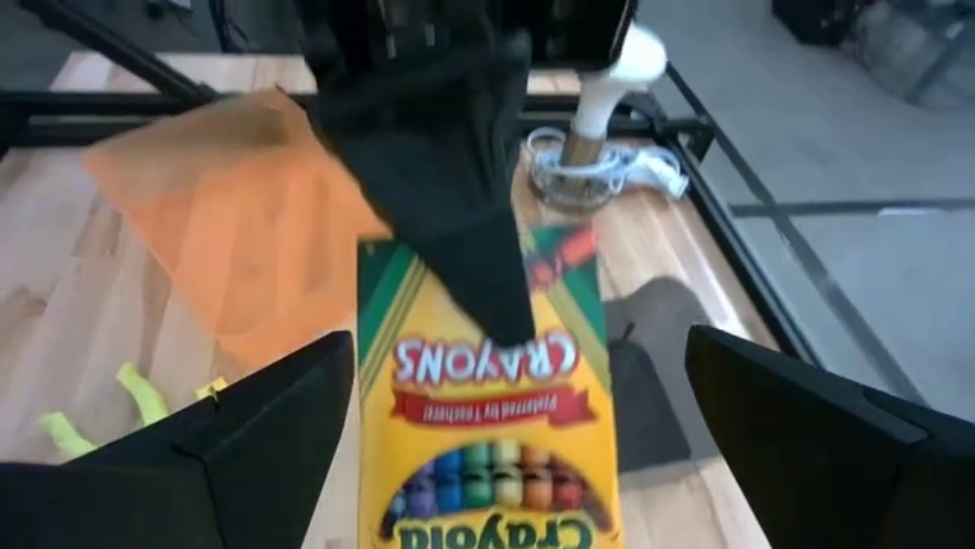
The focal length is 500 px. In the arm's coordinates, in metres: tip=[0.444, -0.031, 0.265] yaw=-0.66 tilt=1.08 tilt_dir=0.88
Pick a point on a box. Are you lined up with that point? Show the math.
Box: at (488, 412)
Spot straight below the gripper: (515, 420)
Offset right in the picture ≈ -0.008 m
Offset up in the picture ≈ 0.002 m
Picture right, in the arm's axes = (cos(yaw), sin(yaw)) = (cos(-0.66), sin(-0.66)) = (0.790, -0.613)
Picture up, in the arm's axes = (-sin(yaw), cos(yaw)) = (0.613, 0.790)
Move = offset right × picture right + offset up × picture up = -0.008 × (0.790, -0.613) + 0.002 × (0.613, 0.790) = (-0.005, 0.006) m
New position = tip + move = (0.444, -0.031) + (-0.005, 0.006) = (0.439, -0.025) m
Length of the move = √((-0.005)² + 0.006²) = 0.008 m
Lined up (within 0.02 m)? 0.008 < 0.02, so yes
